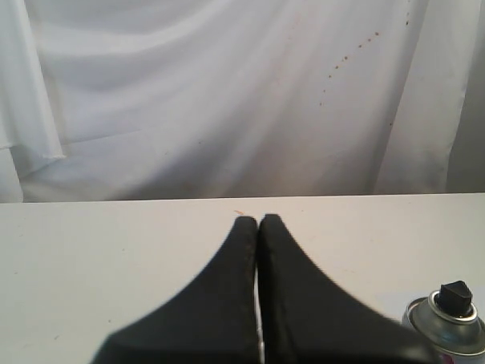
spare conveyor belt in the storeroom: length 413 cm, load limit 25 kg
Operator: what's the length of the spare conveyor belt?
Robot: The spare conveyor belt is 413 cm long.
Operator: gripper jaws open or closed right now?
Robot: They look closed, with the dark tips meeting in a point.
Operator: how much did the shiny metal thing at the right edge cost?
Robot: The photo doesn't show a price, so I can't tell what it cost.
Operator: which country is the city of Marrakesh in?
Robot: Marrakesh is in Morocco.
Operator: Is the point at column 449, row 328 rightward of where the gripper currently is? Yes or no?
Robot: yes
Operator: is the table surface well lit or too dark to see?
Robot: It's well lit, and the pale surface shows up clearly.
